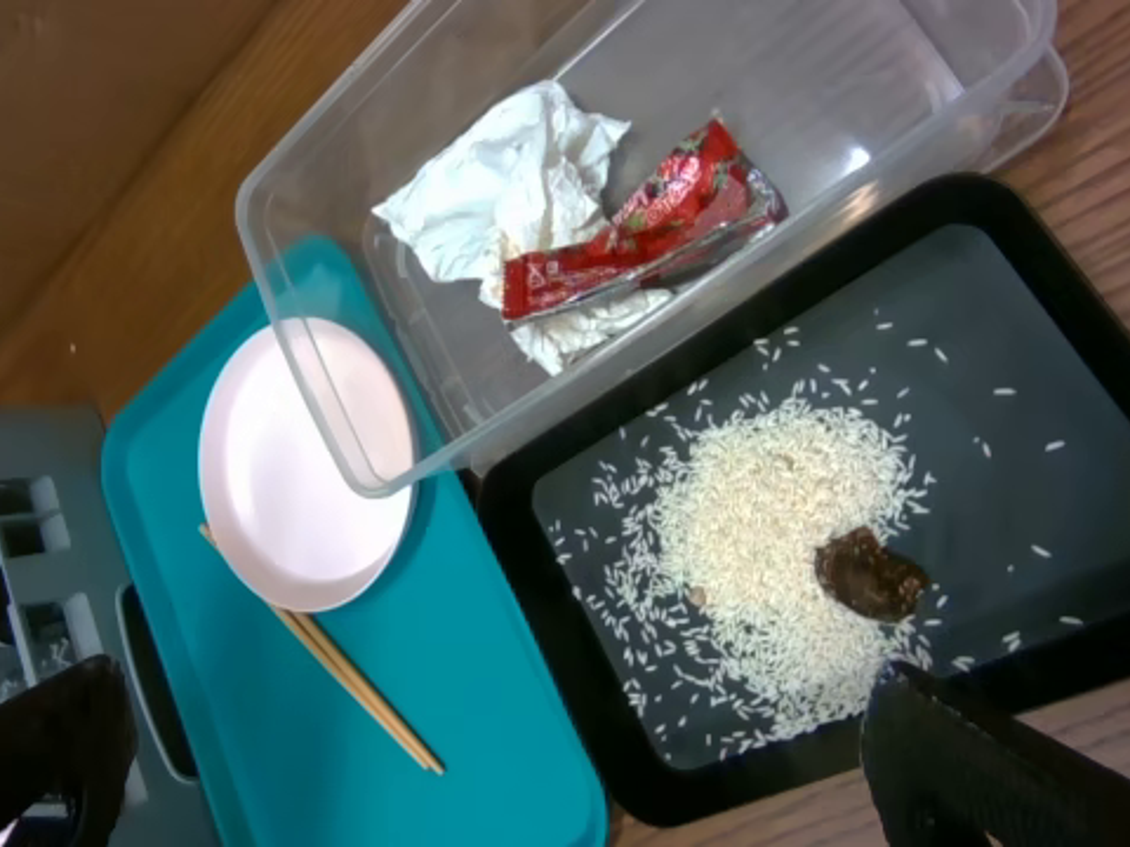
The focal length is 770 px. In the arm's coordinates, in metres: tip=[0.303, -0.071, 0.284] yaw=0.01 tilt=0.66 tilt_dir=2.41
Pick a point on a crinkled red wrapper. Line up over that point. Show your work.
Crinkled red wrapper: at (707, 196)
Going straight down, the gripper lands at: (813, 501)
Gap right in the image ≈ -0.044 m
Gap up in the image ≈ 0.139 m
Image right, in the arm's axes = (cos(yaw), sin(yaw)) = (cos(0.01), sin(0.01)) = (1.000, 0.010)
Image up, in the arm's axes = (-sin(yaw), cos(yaw)) = (-0.010, 1.000)
Move = gap right * image right + gap up * image up = -0.044 * (1.000, 0.010) + 0.139 * (-0.010, 1.000) = (-0.045, 0.139) m
Target = tip + move = (0.303, -0.071) + (-0.045, 0.139) = (0.258, 0.068) m
Length of the move = sqrt((-0.045)^2 + 0.139^2) = 0.146 m
Lined up already (within 0.02 m)? 0.146 >= 0.02, so no
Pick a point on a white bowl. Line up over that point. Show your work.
White bowl: at (304, 537)
Going straight down, the gripper lands at: (813, 501)
Gap right in the image ≈ -0.313 m
Gap up in the image ≈ -0.043 m
Image right, in the arm's axes = (cos(yaw), sin(yaw)) = (cos(0.01), sin(0.01)) = (1.000, 0.010)
Image up, in the arm's axes = (-sin(yaw), cos(yaw)) = (-0.010, 1.000)
Move = gap right * image right + gap up * image up = -0.313 * (1.000, 0.010) + (-0.043) * (-0.010, 1.000) = (-0.313, -0.046) m
Target = tip + move = (0.303, -0.071) + (-0.313, -0.046) = (-0.010, -0.117) m
Length of the move = sqrt((-0.313)^2 + (-0.046)^2) = 0.316 m
Lined up already (within 0.02 m)? 0.316 >= 0.02, so no
